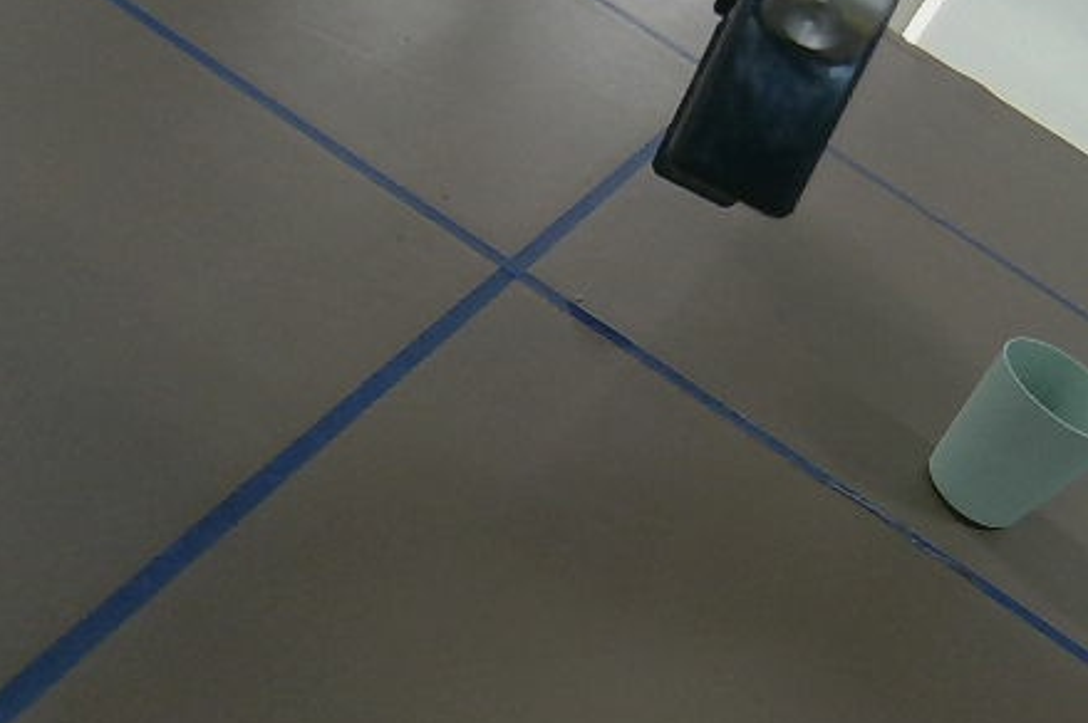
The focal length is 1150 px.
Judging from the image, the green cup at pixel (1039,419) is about 0.103 metres long.
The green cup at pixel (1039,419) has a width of 0.066 metres.
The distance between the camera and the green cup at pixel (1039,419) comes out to 0.582 metres.
